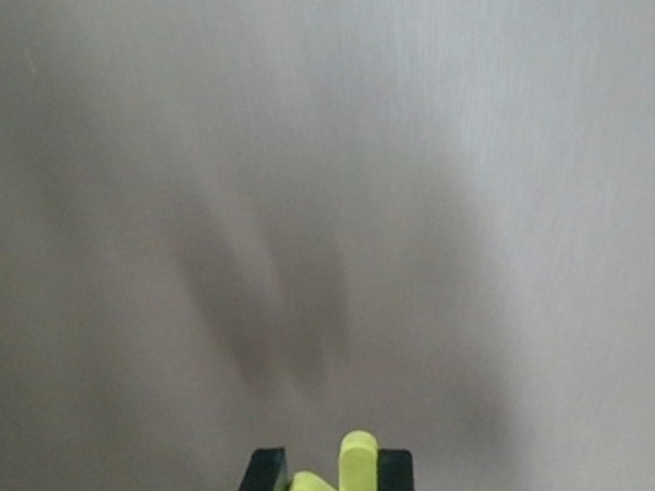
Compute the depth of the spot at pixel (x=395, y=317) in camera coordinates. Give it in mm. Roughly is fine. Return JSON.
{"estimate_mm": 192}

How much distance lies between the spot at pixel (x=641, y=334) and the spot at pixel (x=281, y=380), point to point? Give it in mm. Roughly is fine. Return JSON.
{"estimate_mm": 98}

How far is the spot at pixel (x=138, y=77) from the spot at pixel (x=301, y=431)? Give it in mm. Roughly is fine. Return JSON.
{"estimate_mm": 105}

